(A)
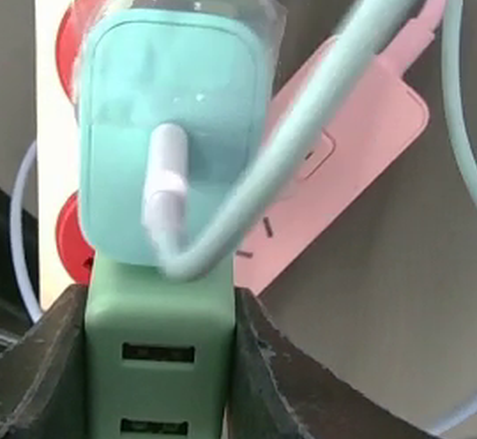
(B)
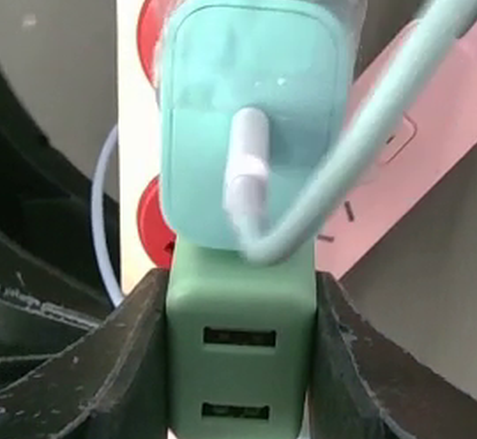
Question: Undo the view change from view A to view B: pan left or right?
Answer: right

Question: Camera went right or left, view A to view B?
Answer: left

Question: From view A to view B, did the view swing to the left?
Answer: yes

